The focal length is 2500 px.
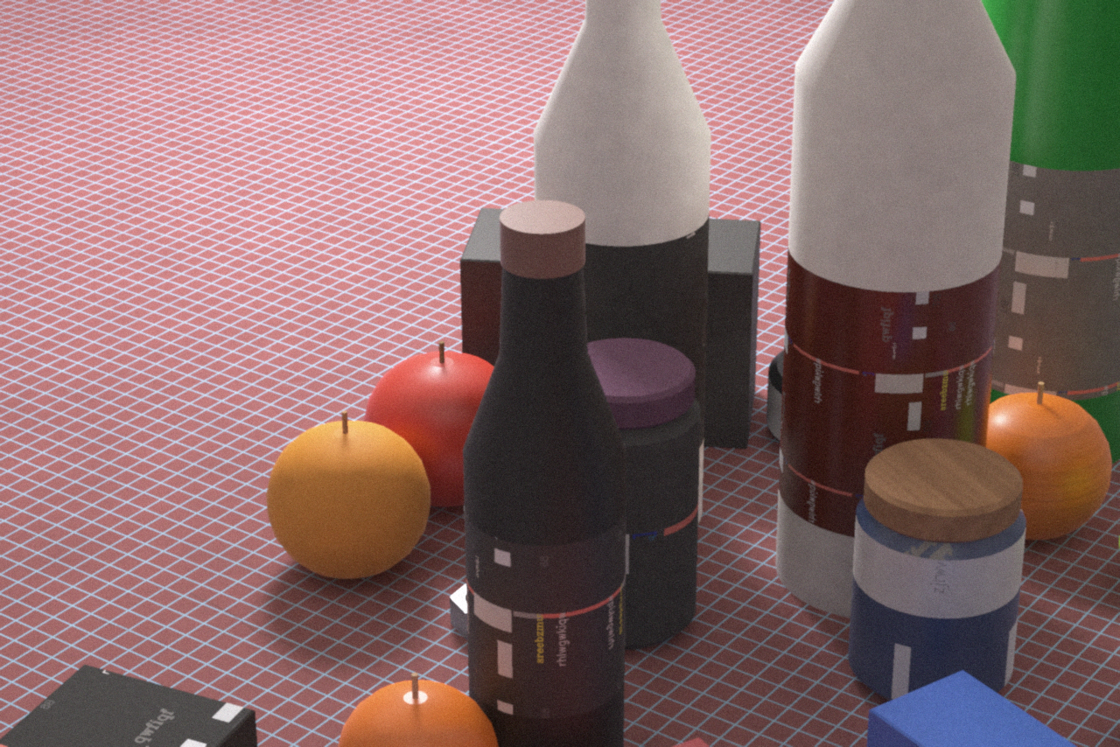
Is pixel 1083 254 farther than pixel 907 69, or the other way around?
pixel 1083 254

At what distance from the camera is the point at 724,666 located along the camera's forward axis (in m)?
1.04

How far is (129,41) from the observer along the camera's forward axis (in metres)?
1.74

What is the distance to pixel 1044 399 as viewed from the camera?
1113 mm

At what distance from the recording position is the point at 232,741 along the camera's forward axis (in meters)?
0.94

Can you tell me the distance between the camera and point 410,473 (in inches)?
42.45

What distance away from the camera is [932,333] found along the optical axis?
3.302 ft

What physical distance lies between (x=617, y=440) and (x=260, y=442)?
1.146ft

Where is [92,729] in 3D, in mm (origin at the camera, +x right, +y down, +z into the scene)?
(-177, 135, 944)

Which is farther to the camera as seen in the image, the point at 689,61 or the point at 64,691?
the point at 689,61

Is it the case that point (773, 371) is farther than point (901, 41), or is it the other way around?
point (773, 371)

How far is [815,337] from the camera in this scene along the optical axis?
1024mm

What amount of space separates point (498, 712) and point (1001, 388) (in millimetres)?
347

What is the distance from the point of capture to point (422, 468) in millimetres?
1091

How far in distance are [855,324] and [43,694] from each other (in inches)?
14.32

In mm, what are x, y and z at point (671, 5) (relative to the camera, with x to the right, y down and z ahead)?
(81, -266, 1806)

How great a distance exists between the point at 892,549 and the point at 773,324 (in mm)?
366
